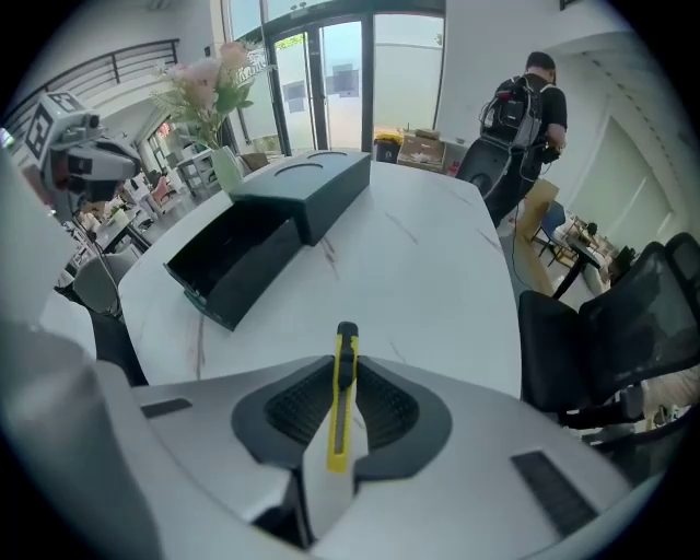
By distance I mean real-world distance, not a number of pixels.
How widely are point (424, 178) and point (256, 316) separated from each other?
48.7cm

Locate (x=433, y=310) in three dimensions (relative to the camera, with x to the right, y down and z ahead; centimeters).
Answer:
(9.0, 3.6, 16.2)

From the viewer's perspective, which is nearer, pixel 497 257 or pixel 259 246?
pixel 259 246

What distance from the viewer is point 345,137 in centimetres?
228.3

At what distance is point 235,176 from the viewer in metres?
0.294

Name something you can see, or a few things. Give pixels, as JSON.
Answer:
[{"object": "yellow utility knife", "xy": [345, 396]}]

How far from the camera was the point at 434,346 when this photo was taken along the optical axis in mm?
138

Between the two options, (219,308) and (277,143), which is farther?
(277,143)

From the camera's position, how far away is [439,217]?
26.9cm

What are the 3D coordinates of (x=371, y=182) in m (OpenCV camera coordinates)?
(0.056, -0.223, 0.362)

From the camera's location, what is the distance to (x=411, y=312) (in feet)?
0.529

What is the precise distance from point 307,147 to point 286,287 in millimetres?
3426

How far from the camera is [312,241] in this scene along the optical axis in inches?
8.48

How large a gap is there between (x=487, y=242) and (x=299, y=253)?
0.992ft

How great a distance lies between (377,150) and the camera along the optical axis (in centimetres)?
199.2

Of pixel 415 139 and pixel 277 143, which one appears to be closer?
pixel 415 139

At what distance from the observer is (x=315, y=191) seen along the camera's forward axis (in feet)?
0.605

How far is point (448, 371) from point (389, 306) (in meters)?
0.084
